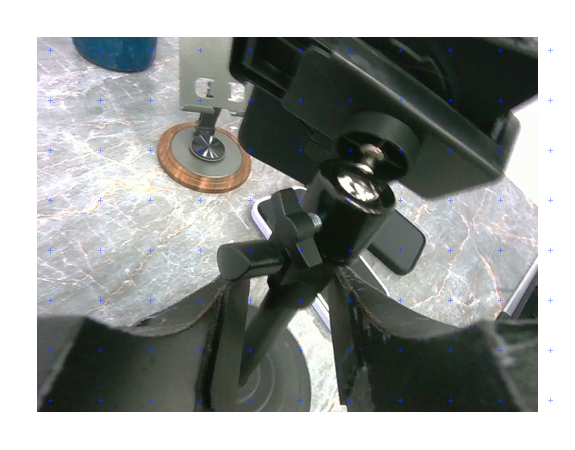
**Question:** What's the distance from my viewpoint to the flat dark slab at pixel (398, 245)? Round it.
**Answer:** approx. 13 inches

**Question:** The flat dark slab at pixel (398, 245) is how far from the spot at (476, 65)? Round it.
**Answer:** approx. 11 inches

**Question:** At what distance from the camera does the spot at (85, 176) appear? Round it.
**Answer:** approx. 10 inches

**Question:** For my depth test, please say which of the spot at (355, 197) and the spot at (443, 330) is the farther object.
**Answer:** the spot at (355, 197)

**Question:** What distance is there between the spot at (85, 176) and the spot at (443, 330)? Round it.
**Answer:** approx. 11 inches

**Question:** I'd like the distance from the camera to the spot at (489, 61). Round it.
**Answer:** approx. 3 inches

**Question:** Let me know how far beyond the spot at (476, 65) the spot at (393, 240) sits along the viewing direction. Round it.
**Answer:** approx. 10 inches

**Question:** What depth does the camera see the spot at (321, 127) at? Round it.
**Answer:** approx. 4 inches

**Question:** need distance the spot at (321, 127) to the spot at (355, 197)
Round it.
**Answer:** approx. 1 inch

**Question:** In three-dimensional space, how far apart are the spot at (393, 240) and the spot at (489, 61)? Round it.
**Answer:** approx. 11 inches

